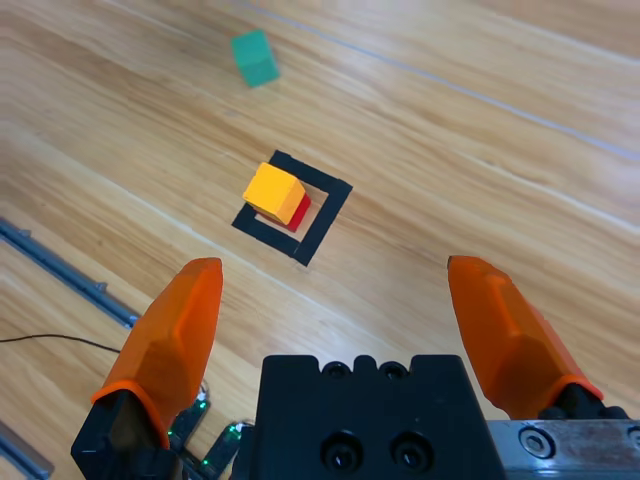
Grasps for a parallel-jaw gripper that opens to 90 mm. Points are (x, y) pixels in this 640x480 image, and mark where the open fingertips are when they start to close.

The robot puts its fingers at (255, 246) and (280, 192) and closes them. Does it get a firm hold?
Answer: No

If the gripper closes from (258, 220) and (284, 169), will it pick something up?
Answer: Yes

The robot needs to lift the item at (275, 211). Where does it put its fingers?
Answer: [[255, 234], [300, 163]]

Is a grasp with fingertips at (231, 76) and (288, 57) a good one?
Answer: Yes

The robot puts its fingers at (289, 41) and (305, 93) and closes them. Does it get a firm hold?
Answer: No

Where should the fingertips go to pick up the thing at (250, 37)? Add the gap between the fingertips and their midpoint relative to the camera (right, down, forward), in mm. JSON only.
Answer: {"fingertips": [[235, 74], [283, 55]], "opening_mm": 62, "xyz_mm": [-73, -221, 471]}

